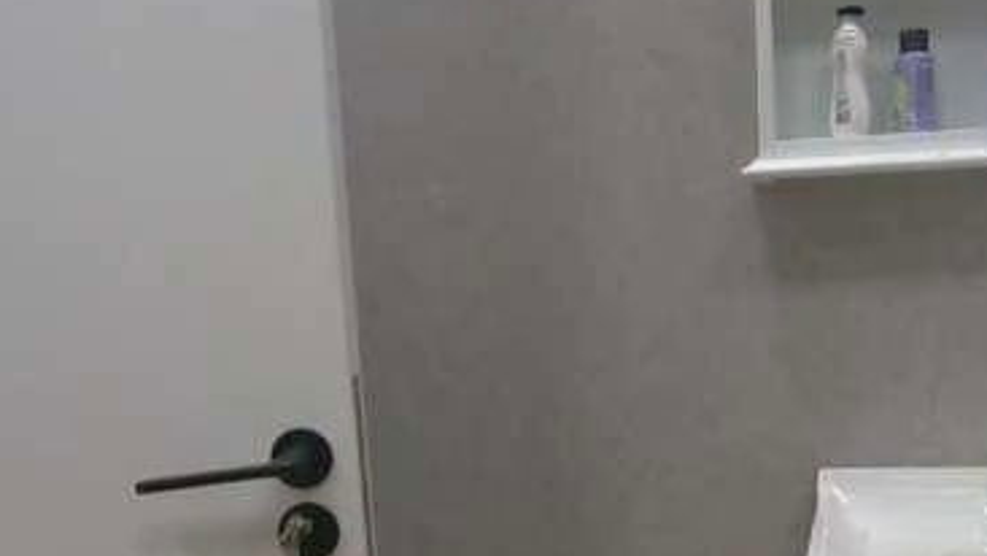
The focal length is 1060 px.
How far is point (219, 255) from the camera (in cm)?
87.2
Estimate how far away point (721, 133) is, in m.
1.333
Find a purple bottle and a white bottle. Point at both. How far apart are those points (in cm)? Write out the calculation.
Purple bottle: at (918, 106), depth ≈ 122.4 cm
White bottle: at (850, 106), depth ≈ 121.4 cm
Difference in the image plane ≈ 8.1 cm
Depth difference = 122.4 − 121.4 = 1.0 cm
Total distance = √(difference in the image plane² + depth difference²) = √(8.1² + 1.0²) = 8.2 cm
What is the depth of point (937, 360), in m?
1.326
